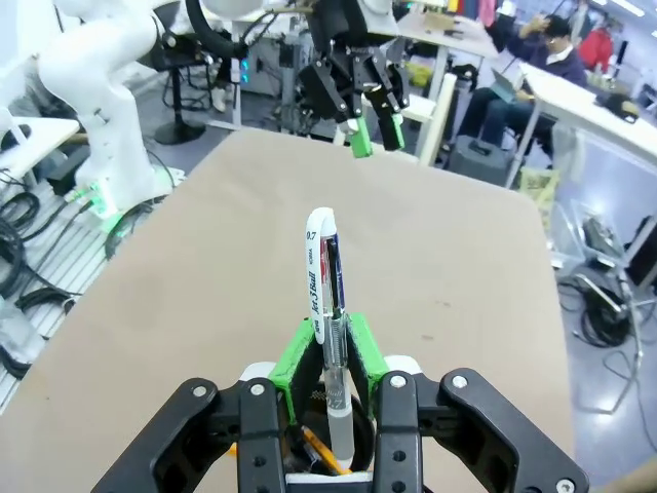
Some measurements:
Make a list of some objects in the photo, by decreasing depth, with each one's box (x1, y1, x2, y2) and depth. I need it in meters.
laptop: [491, 69, 516, 103], 2.296 m
white table: [398, 12, 499, 156], 1.998 m
yellow bag: [519, 167, 561, 234], 1.989 m
black stool: [139, 1, 207, 145], 1.828 m
gray bin: [449, 136, 510, 186], 1.740 m
white chair: [333, 73, 457, 166], 1.402 m
white table: [506, 64, 657, 262], 1.324 m
white table: [0, 117, 80, 180], 0.749 m
clear plastic bag: [0, 297, 45, 365], 0.405 m

